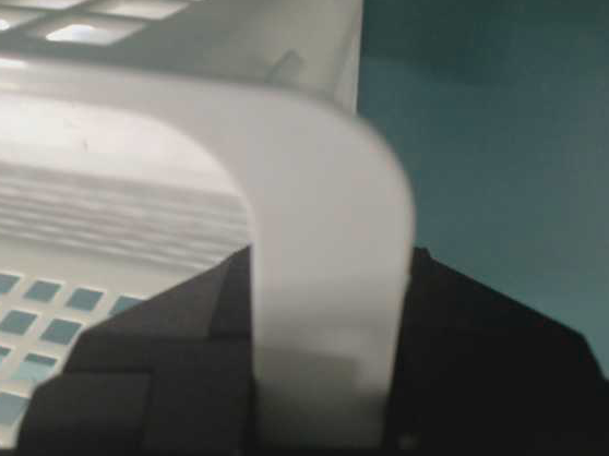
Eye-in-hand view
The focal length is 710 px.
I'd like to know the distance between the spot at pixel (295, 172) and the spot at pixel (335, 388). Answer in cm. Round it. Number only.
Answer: 3
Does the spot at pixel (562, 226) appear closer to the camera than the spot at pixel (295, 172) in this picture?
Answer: no
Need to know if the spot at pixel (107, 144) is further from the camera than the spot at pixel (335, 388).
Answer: yes
